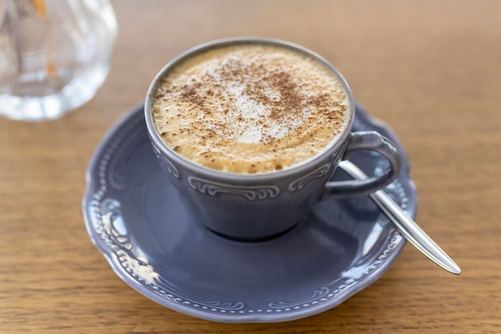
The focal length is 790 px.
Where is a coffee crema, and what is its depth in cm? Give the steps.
Position in the image: (250, 109)
Edges: (153, 110), (348, 106)
Apparent span = √((348 - 153)² + (110 - 106)²) = 195 px
Physical span ≈ 8.9 cm
Distance = focal length · physical span / apparent span = 790 · 8.9 / 195 = 36.1 cm
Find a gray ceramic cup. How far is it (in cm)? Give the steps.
Position in the image: (265, 189)
Edges: (162, 167), (397, 175)
Apparent span = √((397 - 162)² + (175 - 167)²) = 235 px
Physical span ≈ 10.3 cm
Distance = focal length · physical span / apparent span = 790 · 10.3 / 235 = 34.6 cm
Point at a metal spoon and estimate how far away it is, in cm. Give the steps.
Position in the image: (406, 223)
Edges: (342, 162), (458, 274)
Apparent span = √((458 - 342)² + (274 - 162)²) = 161 px
Physical span ≈ 7.4 cm
Distance = focal length · physical span / apparent span = 790 · 7.4 / 161 = 36.3 cm
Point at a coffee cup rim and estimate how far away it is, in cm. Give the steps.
Position in the image: (237, 175)
Edges: (144, 105), (354, 118)
Apparent span = √((354 - 144)² + (118 - 105)²) = 210 px
Physical span ≈ 9.2 cm
Distance = focal length · physical span / apparent span = 790 · 9.2 / 210 = 34.6 cm
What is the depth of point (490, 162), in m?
0.422
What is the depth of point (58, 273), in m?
0.368
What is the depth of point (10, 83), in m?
0.448
